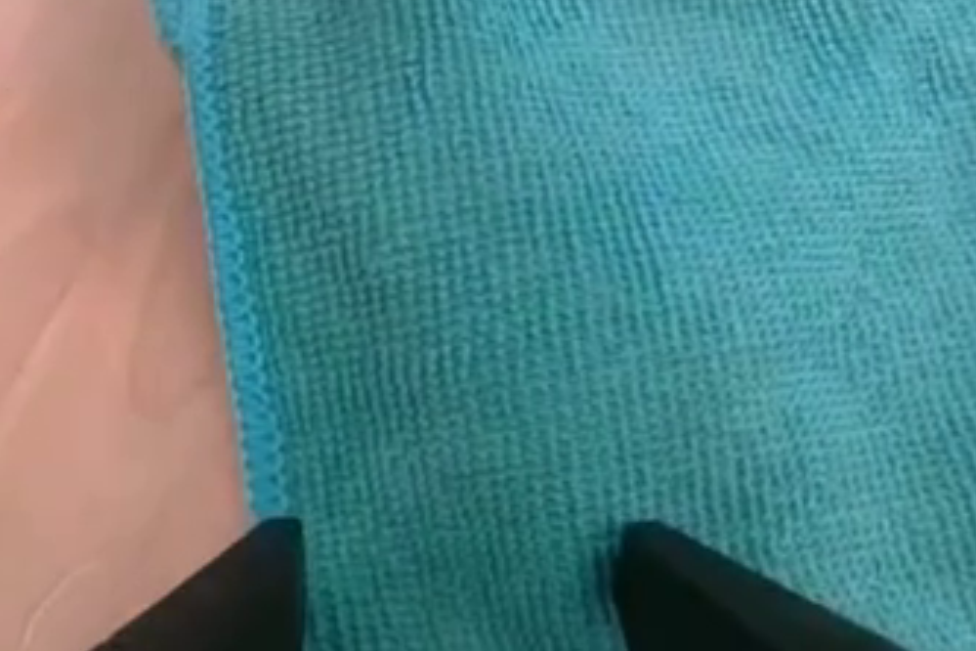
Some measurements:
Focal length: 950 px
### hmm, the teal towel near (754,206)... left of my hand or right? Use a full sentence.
Horizontally, the teal towel is offset from the gripper to the right.

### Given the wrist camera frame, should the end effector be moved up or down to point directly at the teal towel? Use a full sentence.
For the fingers to point right at the teal towel, the wrist-cam view says move up.

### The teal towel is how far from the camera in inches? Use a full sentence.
From the lens, the teal towel is about 4.9 in away.

